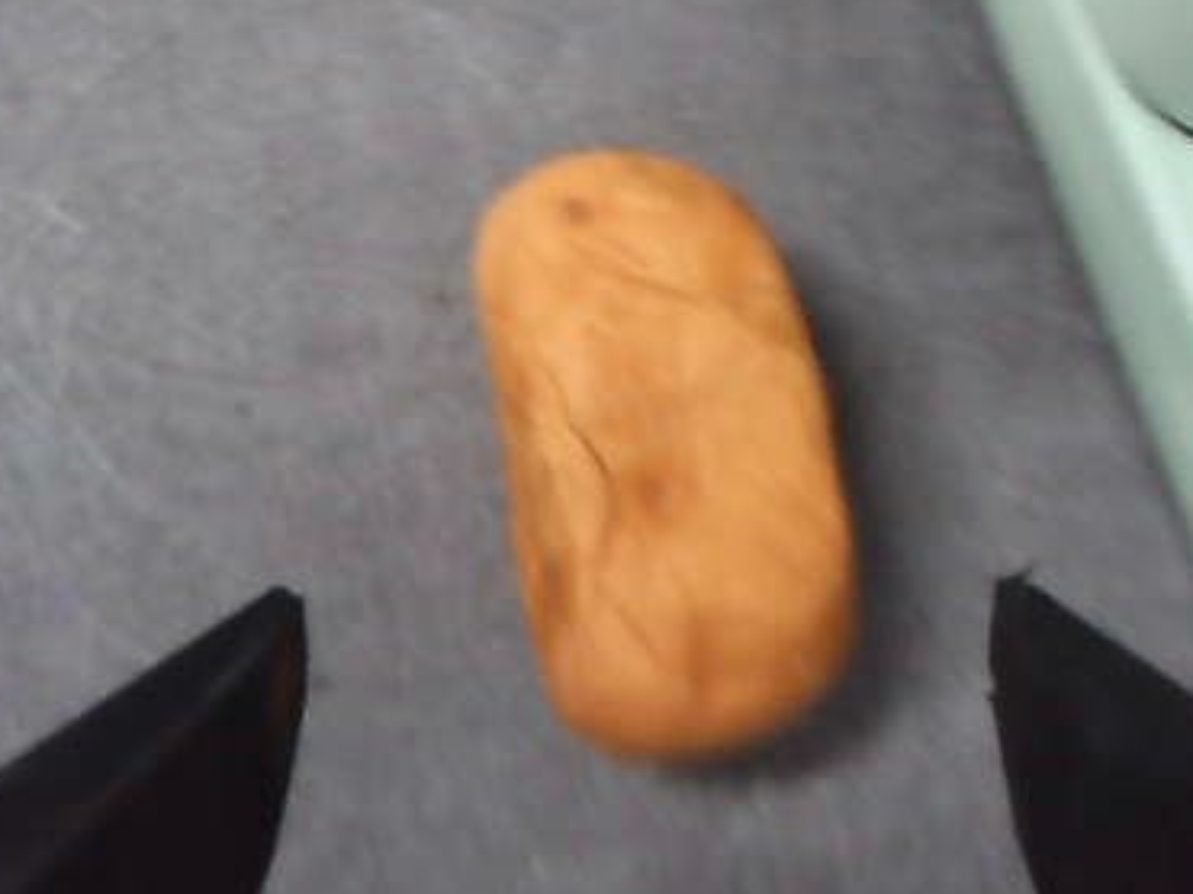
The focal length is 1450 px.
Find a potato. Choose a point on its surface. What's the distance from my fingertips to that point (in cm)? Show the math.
Where the fingertips would meet: pixel (658, 632), depth ~ 12.3 cm
Potato: pixel (673, 480), depth ~ 20.0 cm
Ahead = object depth - fingertip depth = 20.0 - 12.3 = 7.7 cm
Right of the fingertips ~ 0.3 cm
Down from the fingertips ~ -0.2 cm
Straight-line distance = sqrt(ahead**2 + right**2 + down**2) = sqrt(7.7**2 + 0.3**2 + (-0.2)**2) = 7.7 cm
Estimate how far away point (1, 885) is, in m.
0.078
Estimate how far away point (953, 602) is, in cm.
24.3
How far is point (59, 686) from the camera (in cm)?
22.9
